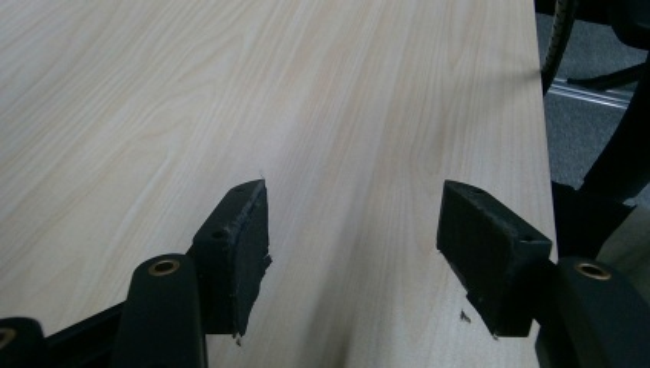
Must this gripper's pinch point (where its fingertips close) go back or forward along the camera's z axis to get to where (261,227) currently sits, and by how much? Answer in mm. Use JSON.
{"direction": "back", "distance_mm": 19}

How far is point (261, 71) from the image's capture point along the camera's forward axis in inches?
9.73

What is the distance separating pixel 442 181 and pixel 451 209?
0.11m

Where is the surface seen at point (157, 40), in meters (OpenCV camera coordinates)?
(-0.134, -0.115, 0.264)

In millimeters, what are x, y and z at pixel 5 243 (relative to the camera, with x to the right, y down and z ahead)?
(-166, 30, 172)

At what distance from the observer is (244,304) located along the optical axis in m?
0.08

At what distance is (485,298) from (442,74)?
0.21 m

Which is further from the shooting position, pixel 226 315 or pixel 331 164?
pixel 331 164

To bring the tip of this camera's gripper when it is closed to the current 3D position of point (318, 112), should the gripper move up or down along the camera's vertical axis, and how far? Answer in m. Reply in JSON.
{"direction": "up", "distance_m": 0.056}

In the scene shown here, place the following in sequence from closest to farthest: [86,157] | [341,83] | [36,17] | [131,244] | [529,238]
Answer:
[529,238], [131,244], [86,157], [341,83], [36,17]

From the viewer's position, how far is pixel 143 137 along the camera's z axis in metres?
0.21

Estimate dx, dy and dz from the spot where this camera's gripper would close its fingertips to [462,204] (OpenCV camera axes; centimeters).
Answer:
(2.8, -0.2, -2.2)

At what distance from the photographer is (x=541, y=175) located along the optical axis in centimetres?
20.3

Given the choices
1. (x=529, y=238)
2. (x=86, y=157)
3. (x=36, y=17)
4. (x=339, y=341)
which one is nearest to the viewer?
(x=529, y=238)

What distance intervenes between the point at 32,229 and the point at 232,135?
0.12 m

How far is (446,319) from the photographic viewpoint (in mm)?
157

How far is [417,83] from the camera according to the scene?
0.801 feet

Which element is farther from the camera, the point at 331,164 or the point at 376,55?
the point at 376,55

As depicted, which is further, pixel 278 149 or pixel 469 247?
pixel 278 149

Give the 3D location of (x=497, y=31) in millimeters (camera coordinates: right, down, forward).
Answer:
(147, -131, 282)

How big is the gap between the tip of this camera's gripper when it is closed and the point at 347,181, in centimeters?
8.4

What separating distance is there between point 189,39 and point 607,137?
1.35 meters

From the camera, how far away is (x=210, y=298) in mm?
72

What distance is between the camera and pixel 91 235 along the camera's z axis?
17.5 centimetres

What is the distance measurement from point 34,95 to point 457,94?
0.30 meters

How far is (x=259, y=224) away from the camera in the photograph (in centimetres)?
9.3

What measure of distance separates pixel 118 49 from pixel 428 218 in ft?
0.85
